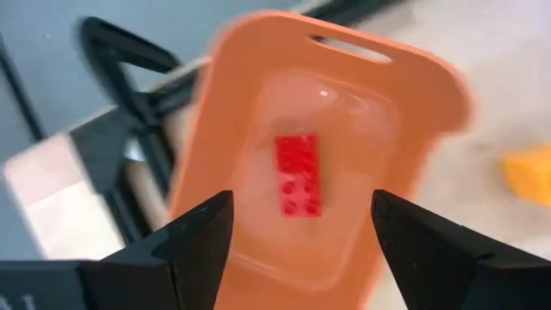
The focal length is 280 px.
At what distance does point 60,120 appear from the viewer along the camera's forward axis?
1019mm

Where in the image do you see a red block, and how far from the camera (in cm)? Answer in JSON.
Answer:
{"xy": [300, 175], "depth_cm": 20.7}

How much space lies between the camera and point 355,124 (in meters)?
0.214

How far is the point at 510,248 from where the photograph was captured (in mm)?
62

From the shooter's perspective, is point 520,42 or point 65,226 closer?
point 520,42

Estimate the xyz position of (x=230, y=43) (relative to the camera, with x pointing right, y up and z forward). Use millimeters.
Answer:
(-26, 63, 153)

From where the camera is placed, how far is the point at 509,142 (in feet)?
0.662

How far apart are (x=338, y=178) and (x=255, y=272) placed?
0.106 m

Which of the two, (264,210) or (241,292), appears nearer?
(241,292)

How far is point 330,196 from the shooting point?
225mm

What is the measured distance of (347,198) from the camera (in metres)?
0.223

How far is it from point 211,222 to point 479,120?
21.3 centimetres

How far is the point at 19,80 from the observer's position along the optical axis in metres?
1.026

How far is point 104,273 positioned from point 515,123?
25.7 centimetres

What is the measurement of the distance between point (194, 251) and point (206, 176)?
0.124m

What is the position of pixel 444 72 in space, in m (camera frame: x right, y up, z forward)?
(0.082, 0.042, 0.136)

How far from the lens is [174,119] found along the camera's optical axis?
23.3 cm

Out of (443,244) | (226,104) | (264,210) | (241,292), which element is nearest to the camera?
(443,244)
